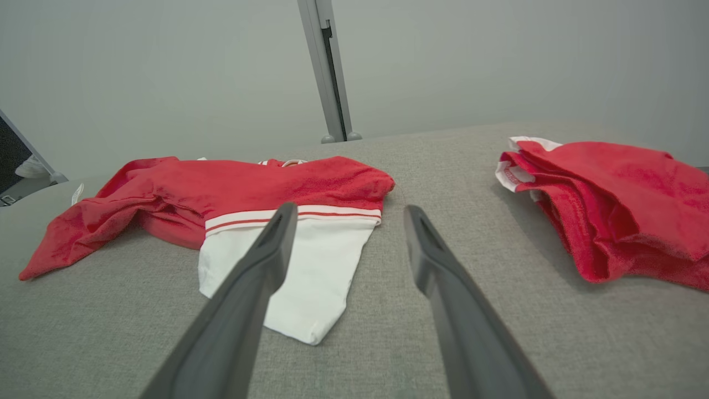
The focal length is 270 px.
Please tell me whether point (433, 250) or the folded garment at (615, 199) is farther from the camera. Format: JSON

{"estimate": "folded garment at (615, 199)"}

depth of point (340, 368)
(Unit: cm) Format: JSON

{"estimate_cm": 16.5}

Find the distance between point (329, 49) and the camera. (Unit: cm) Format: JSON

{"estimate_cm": 60.5}

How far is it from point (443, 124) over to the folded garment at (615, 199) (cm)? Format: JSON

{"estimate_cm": 53.7}

